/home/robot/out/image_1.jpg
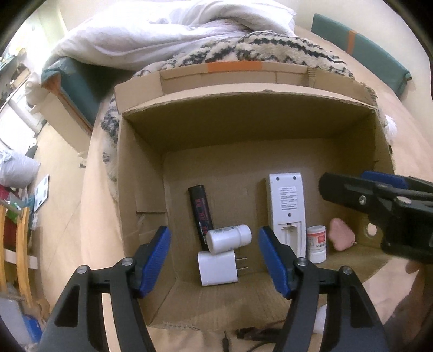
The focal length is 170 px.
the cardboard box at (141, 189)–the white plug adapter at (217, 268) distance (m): 0.117
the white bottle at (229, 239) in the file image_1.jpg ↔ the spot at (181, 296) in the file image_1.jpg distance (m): 0.084
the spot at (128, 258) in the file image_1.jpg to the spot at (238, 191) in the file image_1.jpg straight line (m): 0.157
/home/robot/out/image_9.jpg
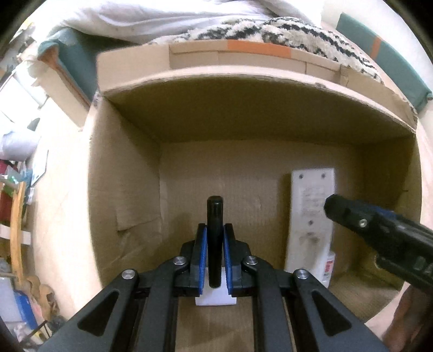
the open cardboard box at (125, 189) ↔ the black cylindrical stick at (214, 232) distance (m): 0.068
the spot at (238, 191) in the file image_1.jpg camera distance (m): 0.209
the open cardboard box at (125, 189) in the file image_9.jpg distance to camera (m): 0.102
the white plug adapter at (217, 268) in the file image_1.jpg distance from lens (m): 0.170
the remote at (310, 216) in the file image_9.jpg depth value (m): 0.144
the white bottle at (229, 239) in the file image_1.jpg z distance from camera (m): 0.174
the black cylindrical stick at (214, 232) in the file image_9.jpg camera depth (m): 0.109
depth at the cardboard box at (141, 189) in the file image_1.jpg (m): 0.143
